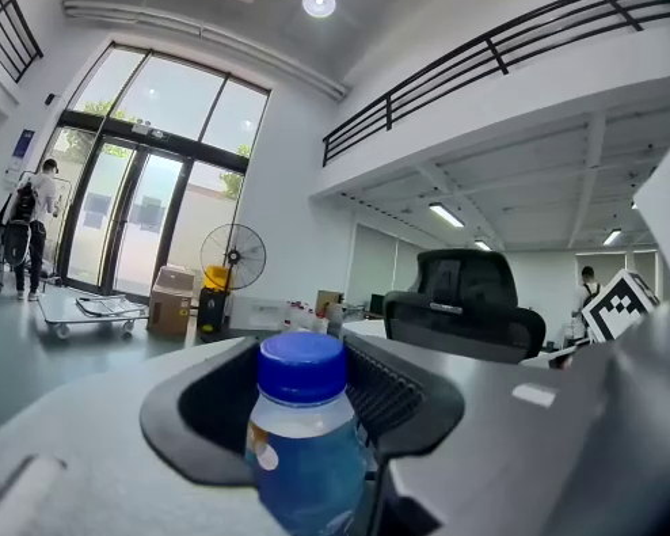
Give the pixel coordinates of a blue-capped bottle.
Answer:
(304,437)

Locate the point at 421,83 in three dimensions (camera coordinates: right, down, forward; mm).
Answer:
(1246, -2335, 2001)

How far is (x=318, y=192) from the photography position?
343.9 centimetres

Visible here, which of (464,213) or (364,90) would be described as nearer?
(364,90)

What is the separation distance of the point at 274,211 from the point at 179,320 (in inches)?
87.51

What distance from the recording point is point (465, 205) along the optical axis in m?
3.526

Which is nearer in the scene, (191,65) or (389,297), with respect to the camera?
(389,297)

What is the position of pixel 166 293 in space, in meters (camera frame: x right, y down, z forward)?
(-1.915, 0.366, 1.899)

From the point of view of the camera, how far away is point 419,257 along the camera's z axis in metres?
0.706

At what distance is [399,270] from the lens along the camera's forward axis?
5.696m

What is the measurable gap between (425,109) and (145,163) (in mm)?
3998

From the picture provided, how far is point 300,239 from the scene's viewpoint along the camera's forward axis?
142.24 inches

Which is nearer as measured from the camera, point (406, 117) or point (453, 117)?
point (453, 117)

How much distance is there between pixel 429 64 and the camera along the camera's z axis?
177.2 cm

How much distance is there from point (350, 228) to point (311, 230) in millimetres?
1007

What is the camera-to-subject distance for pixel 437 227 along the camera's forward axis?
5.322 metres

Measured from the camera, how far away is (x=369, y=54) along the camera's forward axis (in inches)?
103.23

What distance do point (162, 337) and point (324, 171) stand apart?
11.306ft
